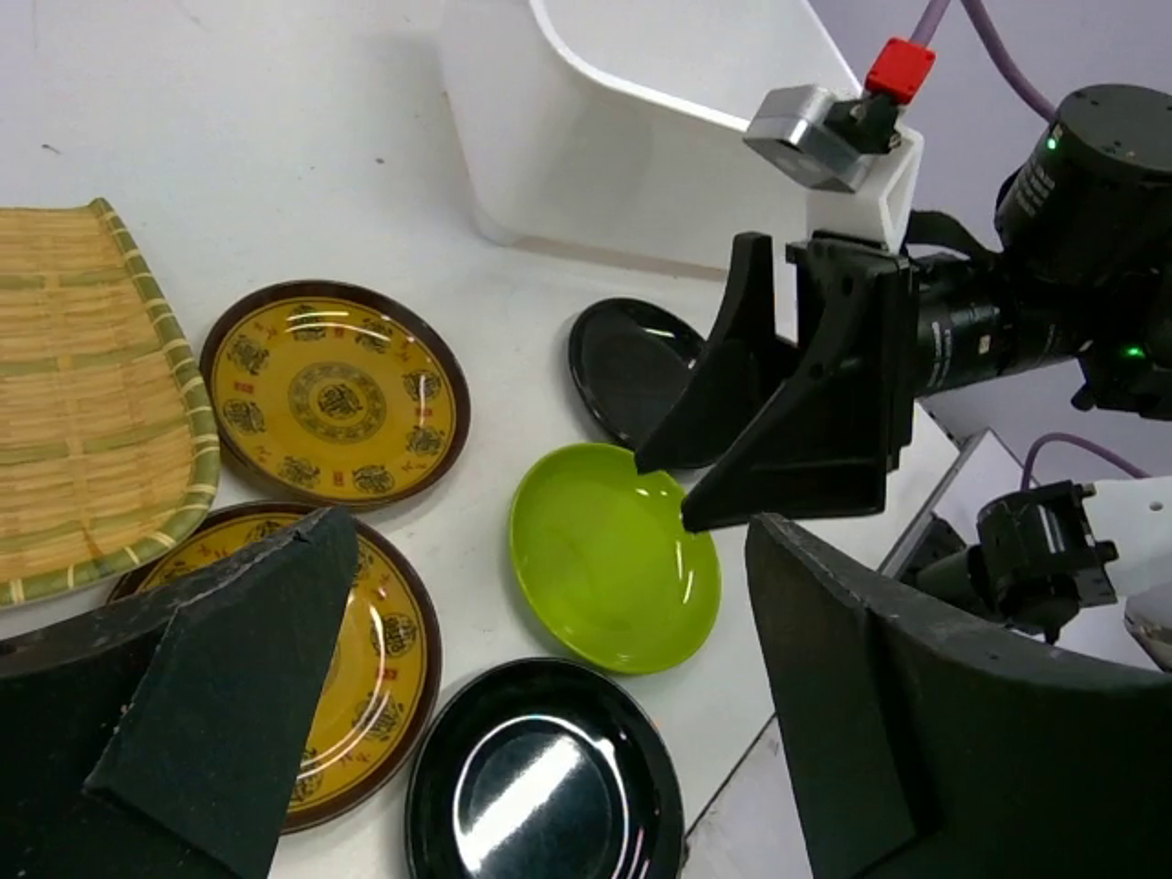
Could you work out the distance between the yellow patterned plate at x=339, y=394 and the woven plate at x=107, y=422?
Answer:
0.120m.
Tell me the width of the yellow patterned plate at x=339, y=394 in the real world.
Answer:
0.149m.
Between the woven plate at x=107, y=422 and the green plate at x=612, y=572, what's closest to the camera?
Answer:
The woven plate.
How far is the yellow patterned plate at x=339, y=394 from me, looking through this camera?
Answer:
0.420m.
